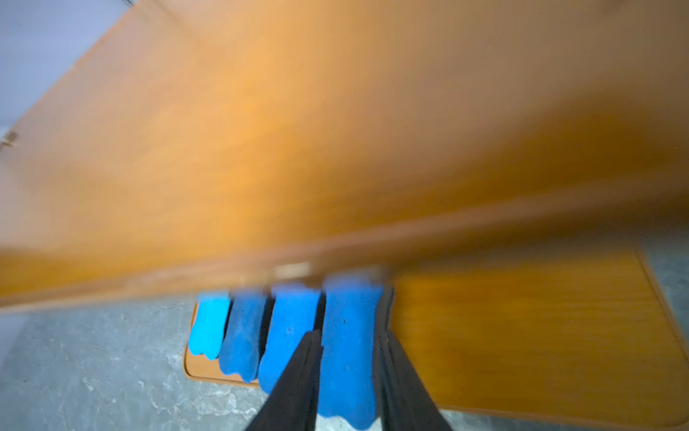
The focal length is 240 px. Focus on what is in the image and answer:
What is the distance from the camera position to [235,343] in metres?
0.157

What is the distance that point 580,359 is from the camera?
4.04 inches

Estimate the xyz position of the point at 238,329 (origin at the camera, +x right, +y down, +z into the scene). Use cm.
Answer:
(-7.2, 7.4, 16.0)

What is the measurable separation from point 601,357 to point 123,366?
0.385m

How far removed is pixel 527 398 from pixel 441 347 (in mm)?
38

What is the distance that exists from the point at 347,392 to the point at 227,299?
0.106m

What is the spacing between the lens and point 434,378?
0.404 ft

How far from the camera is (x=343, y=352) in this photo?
0.123m

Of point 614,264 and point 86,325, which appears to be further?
point 86,325

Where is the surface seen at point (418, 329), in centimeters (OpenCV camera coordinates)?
(4.0, 6.2, 13.4)

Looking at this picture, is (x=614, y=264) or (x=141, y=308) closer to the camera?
(x=614, y=264)

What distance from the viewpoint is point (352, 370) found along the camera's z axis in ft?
0.388

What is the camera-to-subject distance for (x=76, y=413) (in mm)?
262

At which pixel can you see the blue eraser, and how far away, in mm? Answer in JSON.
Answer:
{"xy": [348, 354], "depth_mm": 122}

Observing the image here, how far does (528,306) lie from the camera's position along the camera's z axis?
11.6 cm

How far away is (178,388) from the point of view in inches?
8.19

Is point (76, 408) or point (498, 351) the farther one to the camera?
point (76, 408)

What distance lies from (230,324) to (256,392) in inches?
2.06
